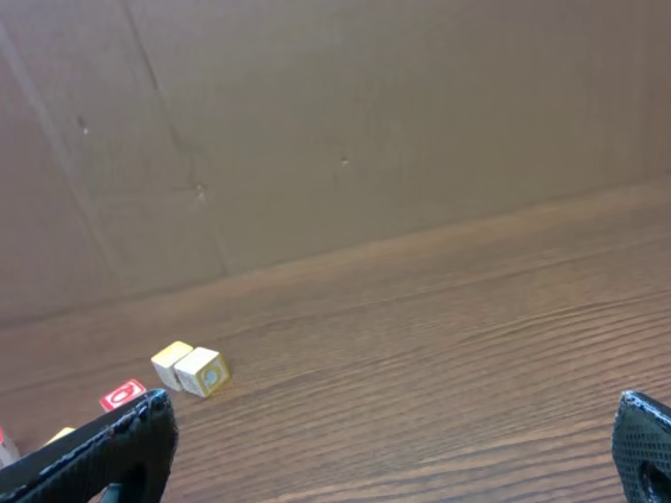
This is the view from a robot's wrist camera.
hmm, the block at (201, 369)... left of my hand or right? left
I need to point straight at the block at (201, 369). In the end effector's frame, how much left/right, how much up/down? 6.6 in to the left; 7.4 in down
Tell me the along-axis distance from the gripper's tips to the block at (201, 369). 9.6 in
